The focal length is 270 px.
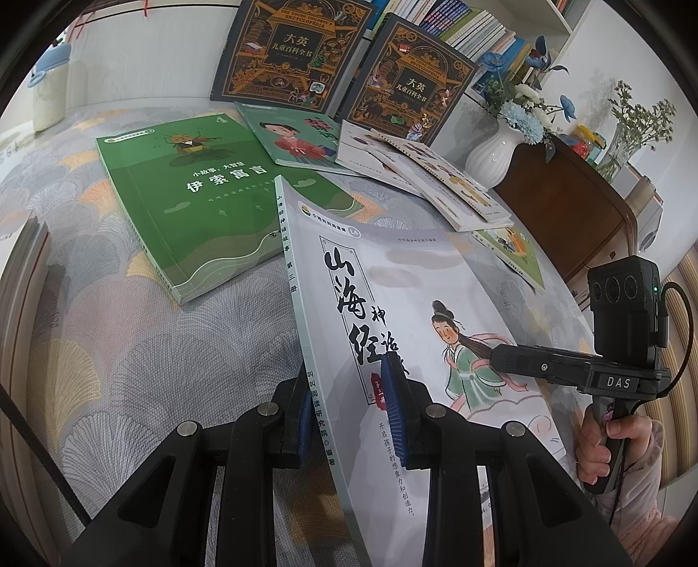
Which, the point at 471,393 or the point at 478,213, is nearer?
the point at 471,393

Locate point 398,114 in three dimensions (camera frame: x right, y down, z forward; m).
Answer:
(0.095, -0.323, 0.409)

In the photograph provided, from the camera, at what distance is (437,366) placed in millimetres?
148

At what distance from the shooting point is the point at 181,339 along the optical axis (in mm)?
101

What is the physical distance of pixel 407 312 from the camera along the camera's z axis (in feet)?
0.538

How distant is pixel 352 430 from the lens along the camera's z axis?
103 mm

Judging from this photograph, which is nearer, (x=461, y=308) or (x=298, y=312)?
(x=298, y=312)

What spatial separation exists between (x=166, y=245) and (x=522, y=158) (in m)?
0.757

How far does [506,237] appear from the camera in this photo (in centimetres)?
33.2

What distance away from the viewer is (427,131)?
44.7cm

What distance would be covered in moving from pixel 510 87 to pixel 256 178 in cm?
60.0

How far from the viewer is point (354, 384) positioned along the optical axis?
0.117 metres

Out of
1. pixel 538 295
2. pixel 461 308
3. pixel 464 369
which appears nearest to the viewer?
pixel 464 369

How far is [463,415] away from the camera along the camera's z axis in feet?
0.438

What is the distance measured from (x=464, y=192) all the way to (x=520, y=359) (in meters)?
0.267

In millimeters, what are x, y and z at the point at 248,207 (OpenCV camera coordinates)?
(-65, -54, 162)

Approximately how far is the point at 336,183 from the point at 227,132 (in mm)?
134
